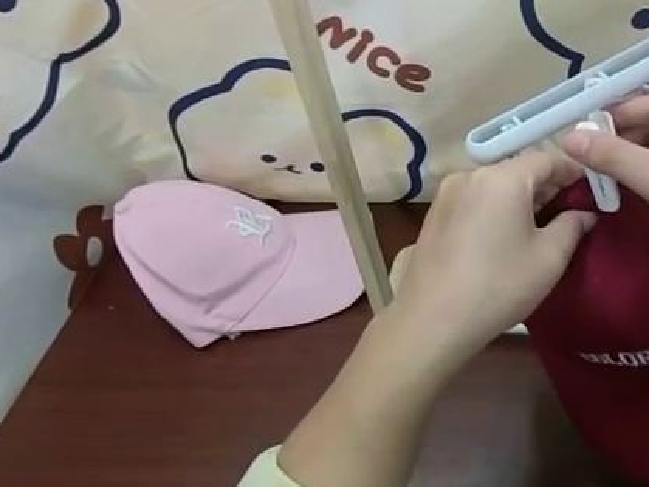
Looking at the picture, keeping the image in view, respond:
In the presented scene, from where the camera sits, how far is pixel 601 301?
39.3 cm

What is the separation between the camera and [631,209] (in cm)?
37.6

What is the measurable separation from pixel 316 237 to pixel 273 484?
0.409 meters

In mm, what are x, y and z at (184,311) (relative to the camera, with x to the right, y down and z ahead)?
(-115, 64, 697)

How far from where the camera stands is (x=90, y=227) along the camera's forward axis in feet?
2.649

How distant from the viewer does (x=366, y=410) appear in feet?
1.107

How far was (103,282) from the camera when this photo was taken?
31.71 inches

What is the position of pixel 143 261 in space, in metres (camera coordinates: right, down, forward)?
(-0.147, 0.016, 0.695)

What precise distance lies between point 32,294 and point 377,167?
31.9 centimetres

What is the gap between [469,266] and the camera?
334 mm

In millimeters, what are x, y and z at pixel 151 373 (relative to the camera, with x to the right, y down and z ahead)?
(-141, 123, 707)

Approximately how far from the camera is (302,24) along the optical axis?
17.28 inches

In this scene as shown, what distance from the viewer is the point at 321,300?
72.4 cm

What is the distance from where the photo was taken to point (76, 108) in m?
0.726
